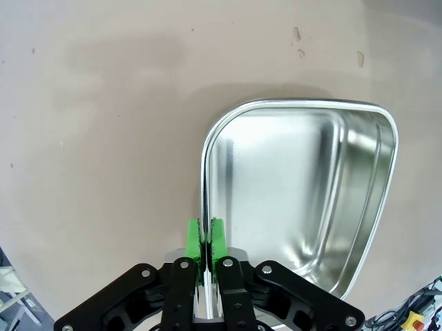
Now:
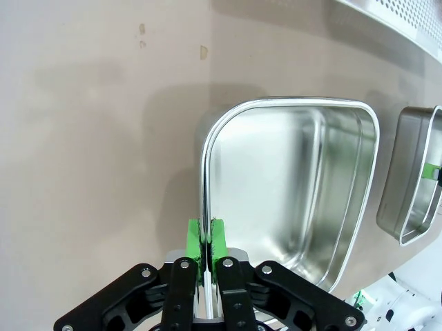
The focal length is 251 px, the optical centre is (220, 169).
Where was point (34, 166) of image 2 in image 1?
[180, 206]
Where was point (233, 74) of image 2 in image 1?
[386, 81]
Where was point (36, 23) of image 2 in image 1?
[149, 31]
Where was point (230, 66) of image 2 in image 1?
[384, 73]
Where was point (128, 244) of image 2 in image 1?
[284, 263]
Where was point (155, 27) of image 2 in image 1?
[310, 32]
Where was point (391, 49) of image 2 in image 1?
out of view
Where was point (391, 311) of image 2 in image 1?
out of view
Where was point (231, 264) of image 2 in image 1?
on the gripper
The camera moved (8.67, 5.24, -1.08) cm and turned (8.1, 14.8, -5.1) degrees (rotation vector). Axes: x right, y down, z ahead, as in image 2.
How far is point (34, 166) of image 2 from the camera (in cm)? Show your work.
Same point in image 1: (180, 206)
Lens distortion: too large to triangulate
Depth ≈ 18.3 cm
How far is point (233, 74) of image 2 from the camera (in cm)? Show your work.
Same point in image 1: (386, 81)
Lens distortion: too large to triangulate
Depth ≈ 22.5 cm
